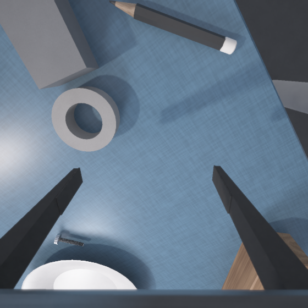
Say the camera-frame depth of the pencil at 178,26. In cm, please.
Approximately 15.0 centimetres.
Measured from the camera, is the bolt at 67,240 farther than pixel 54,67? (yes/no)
Yes.
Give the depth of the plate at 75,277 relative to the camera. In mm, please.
About 272 millimetres from the camera.
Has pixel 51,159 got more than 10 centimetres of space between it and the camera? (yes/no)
Yes.
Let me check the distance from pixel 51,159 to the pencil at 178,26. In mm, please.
Roughly 172 millimetres in a straight line.
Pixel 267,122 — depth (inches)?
About 7.4 inches from the camera.
